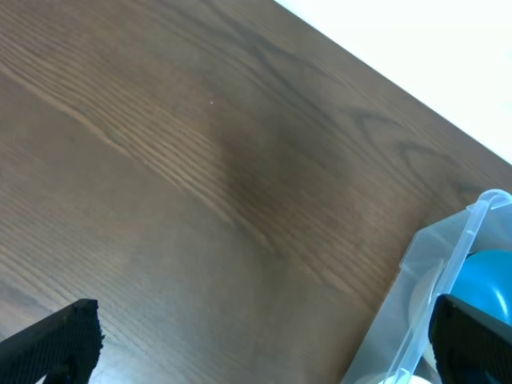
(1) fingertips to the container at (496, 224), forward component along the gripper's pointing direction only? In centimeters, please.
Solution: 27.9
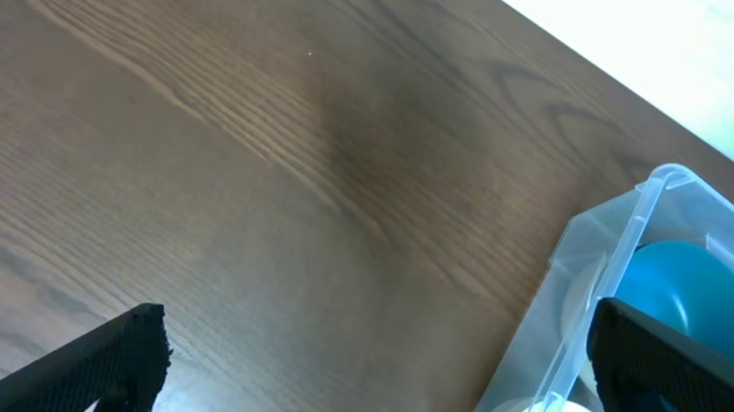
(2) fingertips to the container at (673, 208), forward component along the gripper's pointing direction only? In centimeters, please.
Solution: 27.8
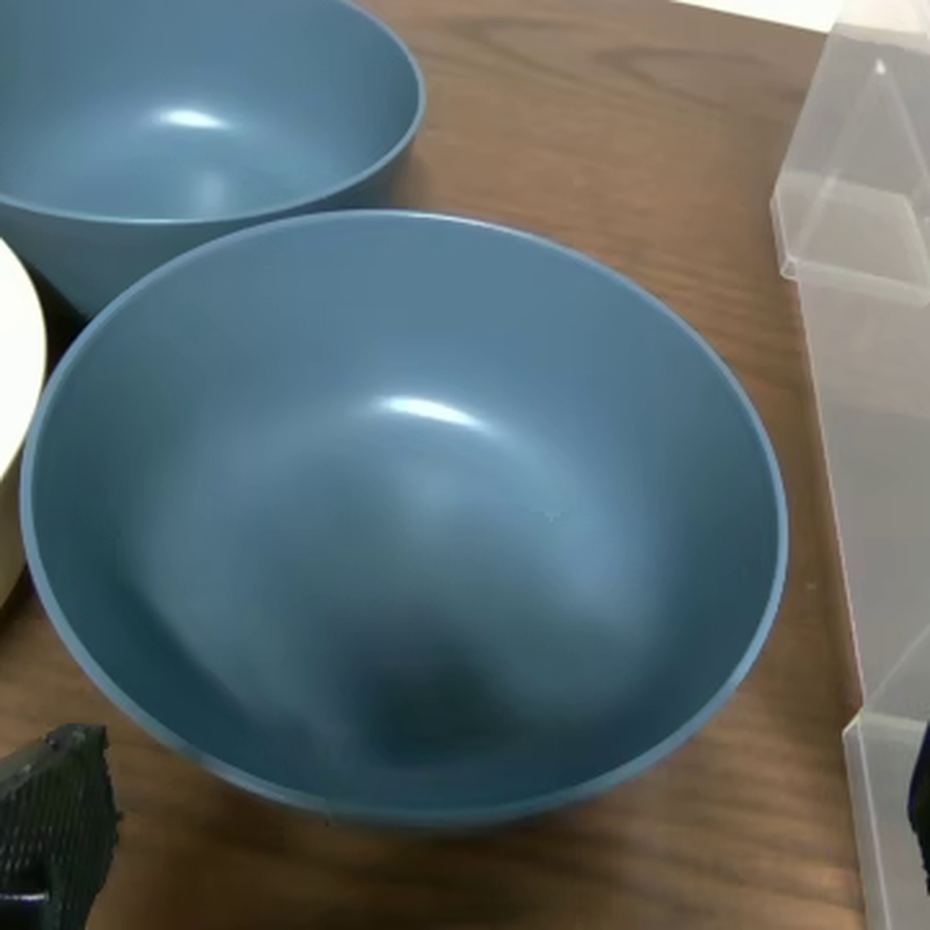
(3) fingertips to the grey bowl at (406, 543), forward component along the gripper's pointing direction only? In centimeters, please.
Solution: 14.1
